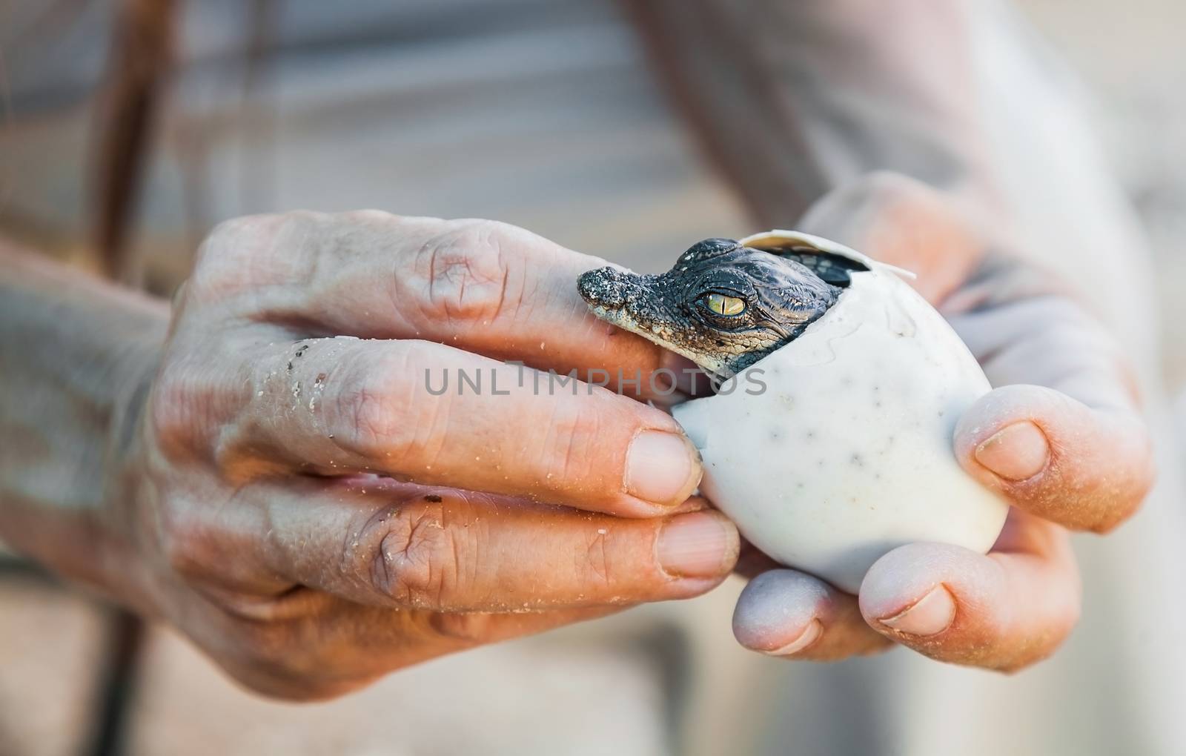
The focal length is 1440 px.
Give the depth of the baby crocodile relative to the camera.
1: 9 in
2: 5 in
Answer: 1
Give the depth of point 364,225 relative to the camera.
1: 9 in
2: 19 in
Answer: 1
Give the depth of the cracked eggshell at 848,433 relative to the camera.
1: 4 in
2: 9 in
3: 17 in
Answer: 2
